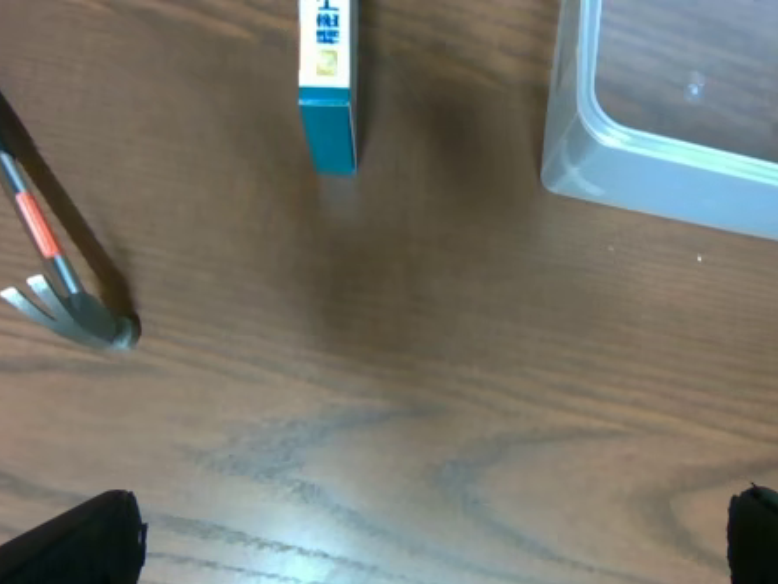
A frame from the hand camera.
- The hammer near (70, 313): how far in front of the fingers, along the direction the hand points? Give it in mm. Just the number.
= 143
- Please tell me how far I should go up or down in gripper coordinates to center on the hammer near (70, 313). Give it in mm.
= down 32
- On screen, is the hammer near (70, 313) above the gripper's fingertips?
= yes
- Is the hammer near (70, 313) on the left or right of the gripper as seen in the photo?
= left
